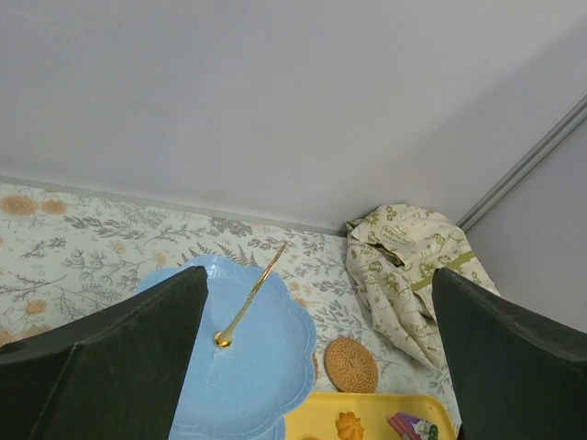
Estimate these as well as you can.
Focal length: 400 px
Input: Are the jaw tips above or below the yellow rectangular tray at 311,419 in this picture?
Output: The jaw tips appear above the yellow rectangular tray at 311,419 in the picture.
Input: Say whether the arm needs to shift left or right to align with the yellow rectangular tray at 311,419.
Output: Left, as far as I can tell.
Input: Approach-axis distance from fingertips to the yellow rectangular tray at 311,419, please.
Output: 2.2 in in the pointing direction.
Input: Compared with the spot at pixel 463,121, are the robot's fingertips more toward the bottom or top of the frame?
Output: The robot's fingertips are closer to the bottom edge than the spot at pixel 463,121.
